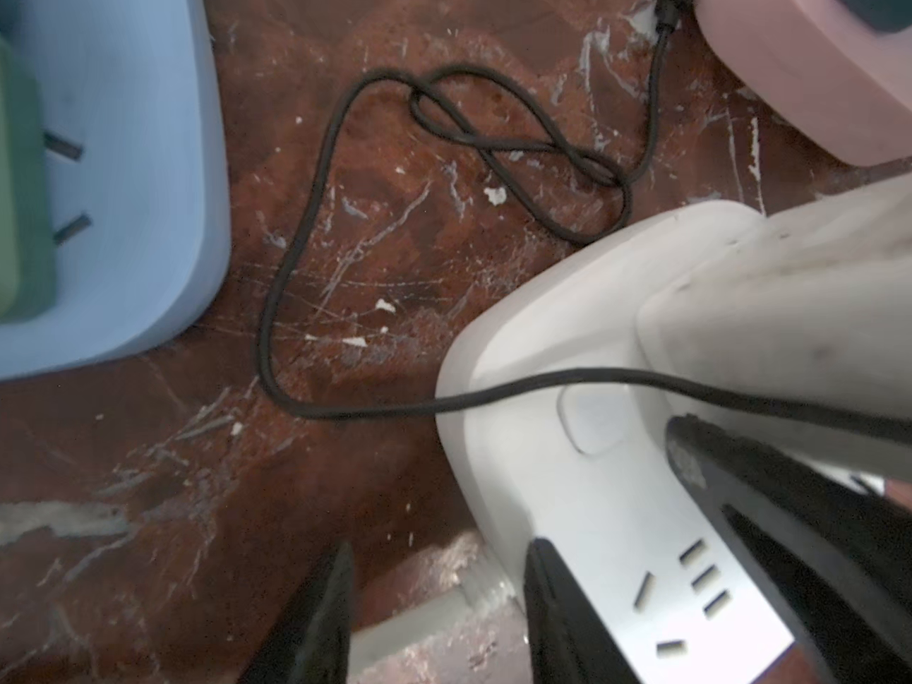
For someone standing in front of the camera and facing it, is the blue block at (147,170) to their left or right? Right
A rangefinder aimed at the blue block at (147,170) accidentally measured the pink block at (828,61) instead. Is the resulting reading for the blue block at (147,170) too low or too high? Too high
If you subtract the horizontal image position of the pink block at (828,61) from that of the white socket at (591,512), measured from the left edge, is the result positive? No
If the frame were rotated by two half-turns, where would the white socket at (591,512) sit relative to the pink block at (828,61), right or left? Left
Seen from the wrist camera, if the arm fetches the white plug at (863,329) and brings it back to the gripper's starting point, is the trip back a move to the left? Yes
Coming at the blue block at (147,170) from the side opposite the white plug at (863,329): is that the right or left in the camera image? Left
